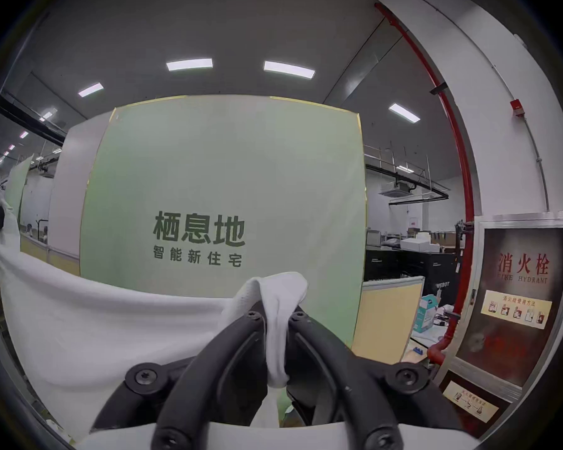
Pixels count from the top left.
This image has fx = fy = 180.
- proximity winner the spot at pixel (145, 235) vs the spot at pixel (220, 362): the spot at pixel (220, 362)
- the spot at pixel (244, 301) z distance from camera: 0.12 m
- Euclidean the spot at pixel (244, 301)–the spot at pixel (145, 235): 0.55 m
- far object the spot at pixel (246, 153) vs the spot at pixel (407, 144): the spot at pixel (407, 144)
- the spot at pixel (335, 212) z distance from camera: 0.58 m
- camera-to-spot at pixel (306, 248) distance: 0.55 m
- estimated 3D distance, the spot at pixel (246, 153) to the spot at pixel (306, 248): 0.37 m
